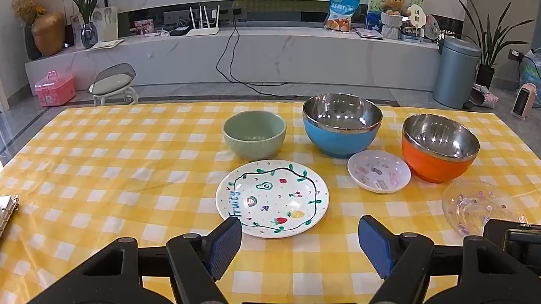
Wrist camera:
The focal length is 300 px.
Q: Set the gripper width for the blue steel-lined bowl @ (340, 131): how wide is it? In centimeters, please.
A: 10.8 cm
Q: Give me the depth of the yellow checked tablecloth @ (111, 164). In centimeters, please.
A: 41.2 cm
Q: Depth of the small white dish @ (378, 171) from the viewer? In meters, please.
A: 0.424 m
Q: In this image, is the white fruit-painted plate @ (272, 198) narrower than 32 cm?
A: yes
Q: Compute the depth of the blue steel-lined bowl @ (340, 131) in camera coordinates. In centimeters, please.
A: 39.5 cm
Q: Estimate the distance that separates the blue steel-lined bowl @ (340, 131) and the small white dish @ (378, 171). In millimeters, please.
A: 88 mm
